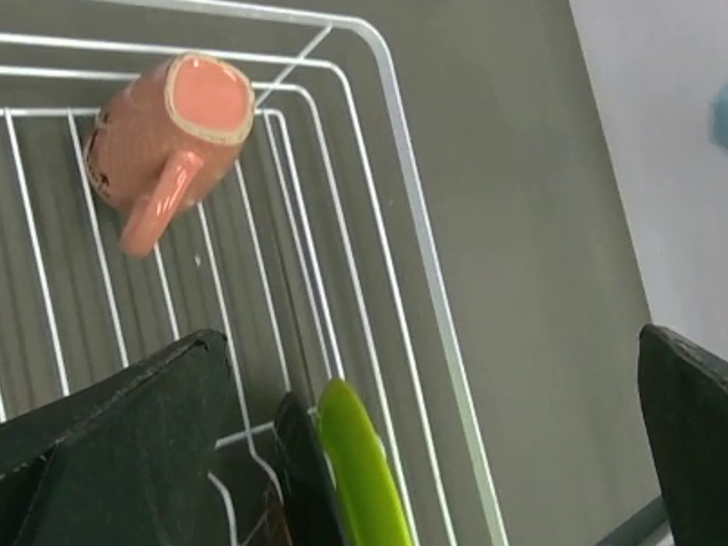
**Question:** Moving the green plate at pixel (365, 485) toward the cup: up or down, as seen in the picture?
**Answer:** Up.

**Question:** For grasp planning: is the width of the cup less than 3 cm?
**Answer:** No.

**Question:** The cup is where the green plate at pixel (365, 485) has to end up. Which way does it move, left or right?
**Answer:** Left.

